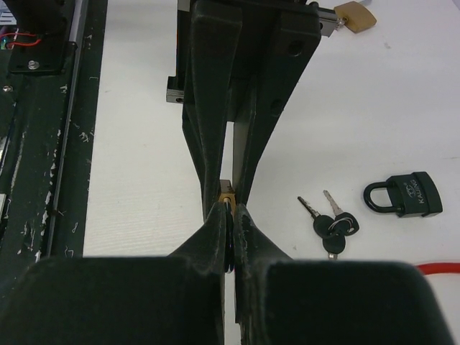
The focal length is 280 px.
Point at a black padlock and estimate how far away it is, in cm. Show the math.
Location: (412, 193)
Opposite edges: (366, 203), (437, 191)
Apparent size = sqrt((437 - 366)^2 + (203 - 191)^2) = 72 px
Real size ≈ 8.7 cm
Depth = focal length * real size / apparent size = 280 * 8.7 / 72 = 33.8 cm
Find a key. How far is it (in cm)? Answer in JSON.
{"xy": [346, 223], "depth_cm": 33.7}
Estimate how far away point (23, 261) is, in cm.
29.5
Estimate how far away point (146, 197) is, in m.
0.340
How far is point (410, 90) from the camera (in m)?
0.460
